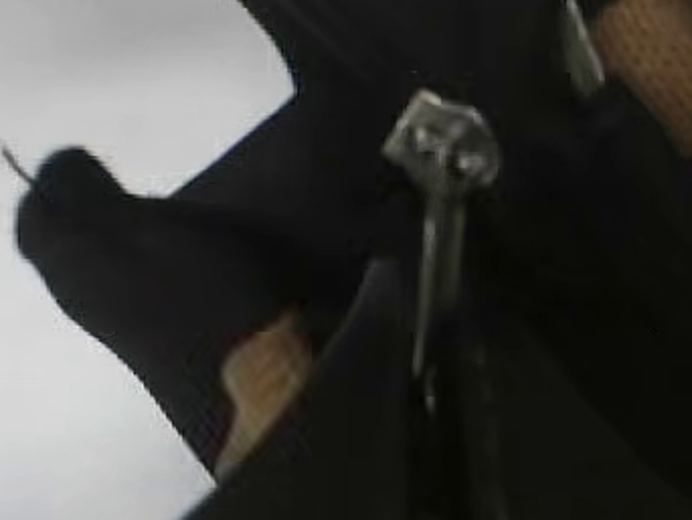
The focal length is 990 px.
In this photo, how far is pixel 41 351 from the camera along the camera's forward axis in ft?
1.048

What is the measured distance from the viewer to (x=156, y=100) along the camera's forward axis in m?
0.327

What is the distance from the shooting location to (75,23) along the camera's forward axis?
13.01 inches

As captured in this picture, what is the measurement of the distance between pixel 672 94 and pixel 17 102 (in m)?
0.245

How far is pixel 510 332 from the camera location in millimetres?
98

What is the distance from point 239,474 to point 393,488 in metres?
0.012

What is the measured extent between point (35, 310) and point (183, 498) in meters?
0.073

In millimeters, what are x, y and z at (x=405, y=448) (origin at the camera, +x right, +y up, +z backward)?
(5, -15, -84)

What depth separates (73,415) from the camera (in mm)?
317

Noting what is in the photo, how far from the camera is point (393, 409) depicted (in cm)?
8.7

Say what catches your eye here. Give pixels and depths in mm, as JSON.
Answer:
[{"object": "zipper", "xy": [438, 294], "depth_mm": 108}]

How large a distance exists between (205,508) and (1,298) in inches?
10.40

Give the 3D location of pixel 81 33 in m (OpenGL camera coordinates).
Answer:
(-0.086, 0.075, -0.330)

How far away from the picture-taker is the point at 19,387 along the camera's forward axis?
1.045 ft

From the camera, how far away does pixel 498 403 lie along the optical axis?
3.42 inches
